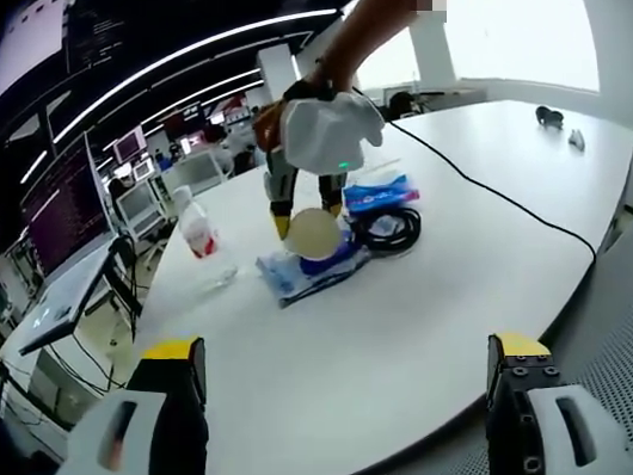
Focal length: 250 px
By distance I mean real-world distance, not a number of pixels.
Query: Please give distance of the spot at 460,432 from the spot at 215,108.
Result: approx. 6.65 m
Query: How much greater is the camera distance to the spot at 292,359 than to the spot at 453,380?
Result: approx. 0.08 m
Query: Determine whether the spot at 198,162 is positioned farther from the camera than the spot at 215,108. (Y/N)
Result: N
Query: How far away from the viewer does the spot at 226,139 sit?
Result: approx. 2.41 m
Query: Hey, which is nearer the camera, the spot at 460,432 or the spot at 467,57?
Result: the spot at 460,432
